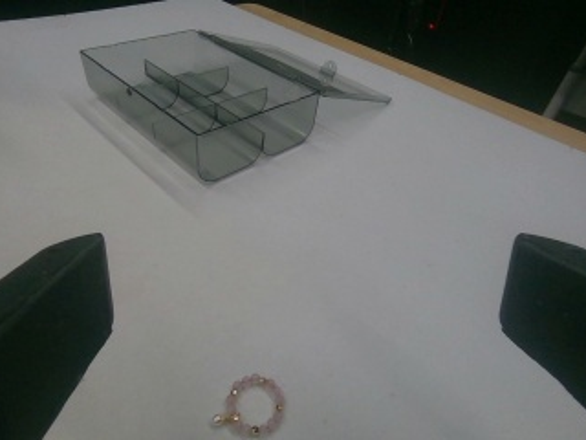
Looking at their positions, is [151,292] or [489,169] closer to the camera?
[151,292]

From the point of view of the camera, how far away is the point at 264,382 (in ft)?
0.607

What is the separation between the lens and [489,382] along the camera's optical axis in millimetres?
204

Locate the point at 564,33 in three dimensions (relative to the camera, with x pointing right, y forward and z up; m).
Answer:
(1.030, 1.592, 0.708)

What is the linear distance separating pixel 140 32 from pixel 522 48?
67.87 inches

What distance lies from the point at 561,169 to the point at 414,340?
0.255 metres

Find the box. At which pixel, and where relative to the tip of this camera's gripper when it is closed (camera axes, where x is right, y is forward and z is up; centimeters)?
[206,101], offset (-8.0, 24.9, 11.5)

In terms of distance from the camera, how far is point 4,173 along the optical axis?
0.272m

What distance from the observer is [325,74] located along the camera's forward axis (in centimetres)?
46.9

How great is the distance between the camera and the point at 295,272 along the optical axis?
24.0 centimetres

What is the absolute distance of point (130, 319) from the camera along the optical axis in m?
0.199

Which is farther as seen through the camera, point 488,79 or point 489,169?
point 488,79

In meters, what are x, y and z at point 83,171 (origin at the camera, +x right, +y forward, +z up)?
(-0.157, 0.285, 0.036)

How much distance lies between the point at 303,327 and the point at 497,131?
315 millimetres

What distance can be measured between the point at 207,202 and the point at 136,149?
0.090 meters

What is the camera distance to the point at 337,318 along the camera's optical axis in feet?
0.719

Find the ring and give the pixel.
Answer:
[253, 406]

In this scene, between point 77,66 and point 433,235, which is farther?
point 77,66

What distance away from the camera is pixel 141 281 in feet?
0.716
